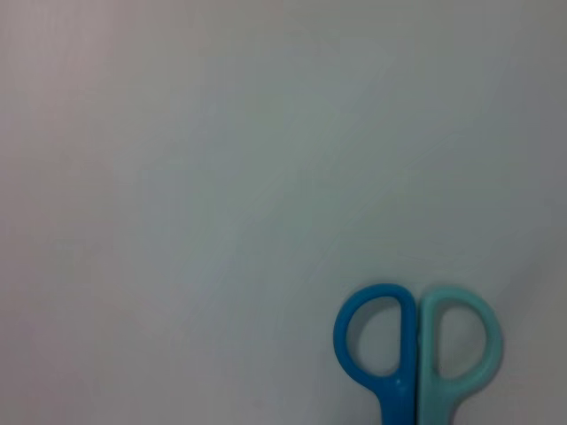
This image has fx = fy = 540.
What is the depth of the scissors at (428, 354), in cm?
17.3
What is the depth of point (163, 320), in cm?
18.6
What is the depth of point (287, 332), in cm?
18.3
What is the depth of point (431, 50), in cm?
18.0
